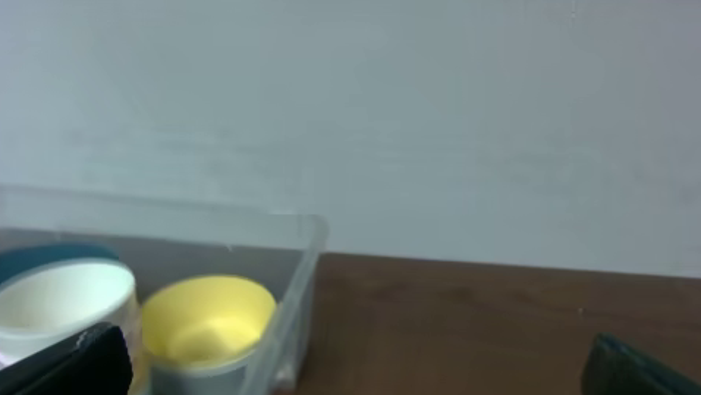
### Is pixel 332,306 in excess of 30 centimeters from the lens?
yes

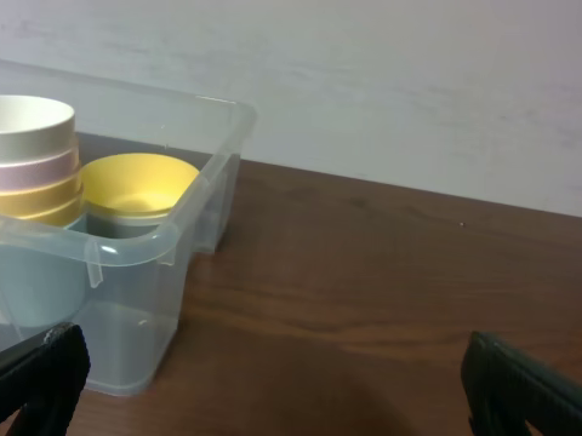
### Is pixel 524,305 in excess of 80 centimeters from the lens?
no

